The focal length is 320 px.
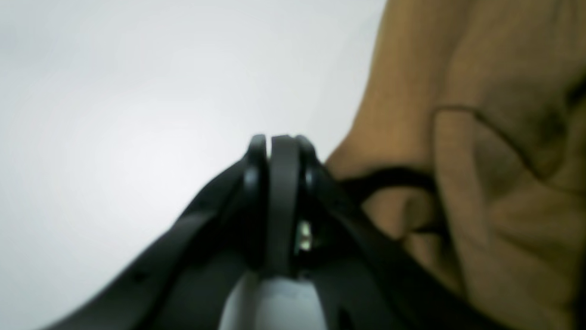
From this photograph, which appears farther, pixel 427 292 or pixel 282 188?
pixel 282 188

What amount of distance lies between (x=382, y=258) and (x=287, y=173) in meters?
0.039

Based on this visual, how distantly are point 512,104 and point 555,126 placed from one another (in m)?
0.022

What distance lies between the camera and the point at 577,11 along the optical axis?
0.118 metres

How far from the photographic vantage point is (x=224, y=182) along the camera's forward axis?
0.091m

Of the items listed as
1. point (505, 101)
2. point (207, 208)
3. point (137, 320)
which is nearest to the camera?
point (137, 320)

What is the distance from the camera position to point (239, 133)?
136mm

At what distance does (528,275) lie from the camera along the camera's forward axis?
0.385 feet

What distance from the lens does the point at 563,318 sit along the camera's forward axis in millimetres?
114

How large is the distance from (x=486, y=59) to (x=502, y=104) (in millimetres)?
16

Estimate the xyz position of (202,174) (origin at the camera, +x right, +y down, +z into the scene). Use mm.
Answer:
(-38, 4, 133)

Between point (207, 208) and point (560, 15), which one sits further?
point (560, 15)

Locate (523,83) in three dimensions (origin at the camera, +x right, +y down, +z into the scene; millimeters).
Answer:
(77, -27, 112)

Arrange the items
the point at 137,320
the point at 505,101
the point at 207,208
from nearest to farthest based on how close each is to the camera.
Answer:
1. the point at 137,320
2. the point at 207,208
3. the point at 505,101

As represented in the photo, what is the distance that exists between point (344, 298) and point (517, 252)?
80 mm

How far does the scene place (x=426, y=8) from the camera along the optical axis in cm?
12.2

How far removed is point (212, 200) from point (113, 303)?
35 mm

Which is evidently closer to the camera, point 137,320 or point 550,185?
point 137,320

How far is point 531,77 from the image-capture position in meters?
0.113

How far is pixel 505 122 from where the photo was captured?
0.114 m

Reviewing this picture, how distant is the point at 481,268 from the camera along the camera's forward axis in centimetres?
9.8

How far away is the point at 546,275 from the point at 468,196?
4.8 centimetres

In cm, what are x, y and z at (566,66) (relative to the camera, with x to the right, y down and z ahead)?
(9.3, -3.3, 11.5)
